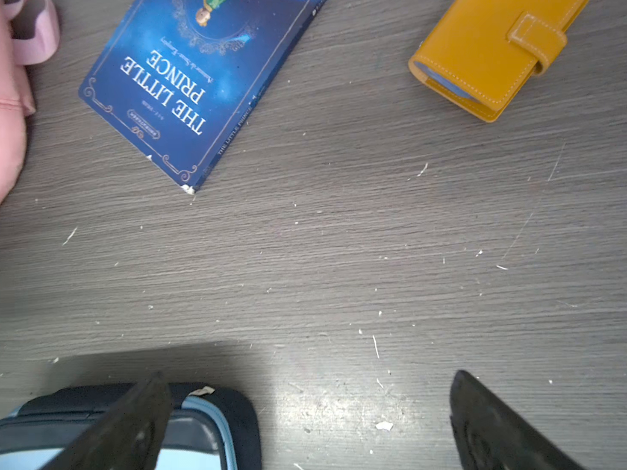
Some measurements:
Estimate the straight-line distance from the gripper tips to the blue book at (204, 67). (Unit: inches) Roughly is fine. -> 10
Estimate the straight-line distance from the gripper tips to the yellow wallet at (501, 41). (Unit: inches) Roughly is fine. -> 9
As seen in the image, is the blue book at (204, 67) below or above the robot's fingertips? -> above
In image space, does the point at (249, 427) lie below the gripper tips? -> yes
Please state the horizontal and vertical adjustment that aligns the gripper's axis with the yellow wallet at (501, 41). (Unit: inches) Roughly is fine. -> right 5; up 4
